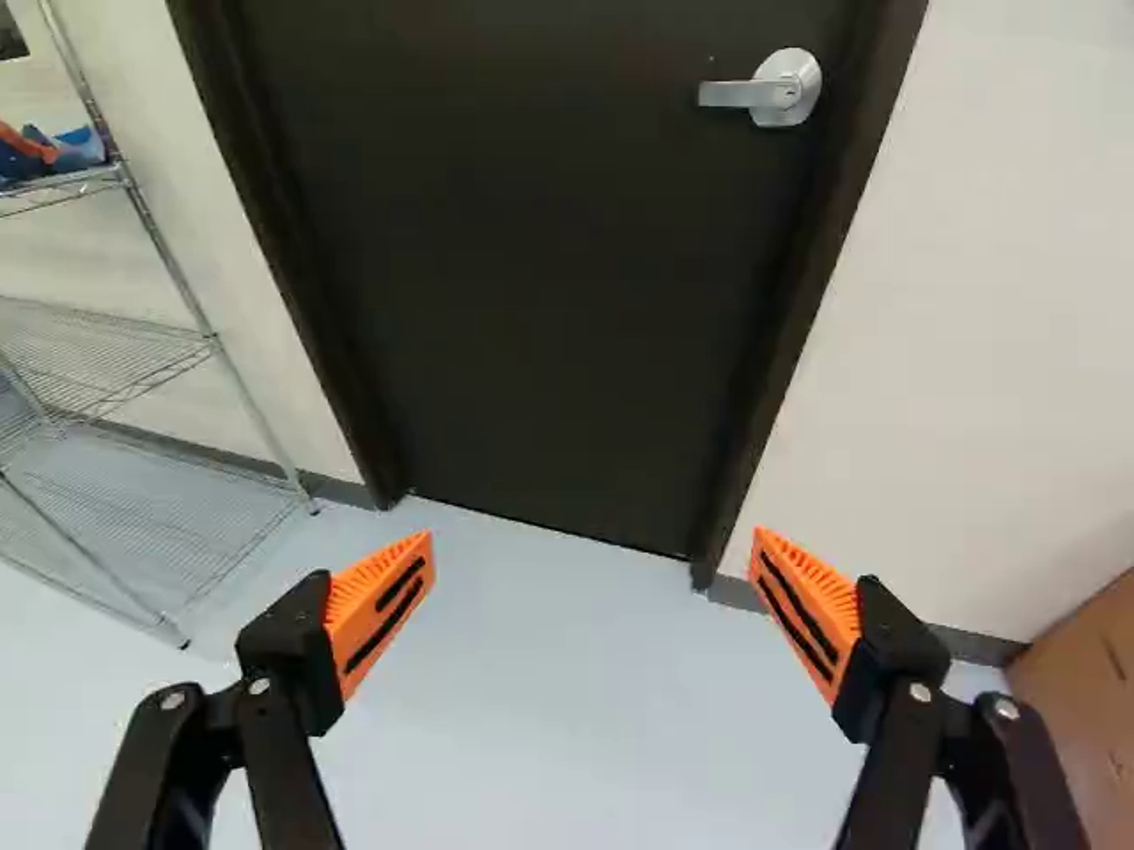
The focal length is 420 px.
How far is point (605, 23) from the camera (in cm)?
52.6
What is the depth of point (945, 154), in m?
0.46
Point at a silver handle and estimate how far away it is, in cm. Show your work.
Position in the image: (761, 92)
Opposite edges: (699, 88), (821, 88)
Apparent size = 821 - 699 = 122 px
Real size ≈ 14.5 cm
Distance = focal length · real size / apparent size = 420 · 14.5 / 122 = 49.9 cm
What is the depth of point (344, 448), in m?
1.14
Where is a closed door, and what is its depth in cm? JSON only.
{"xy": [530, 266], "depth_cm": 75.0}
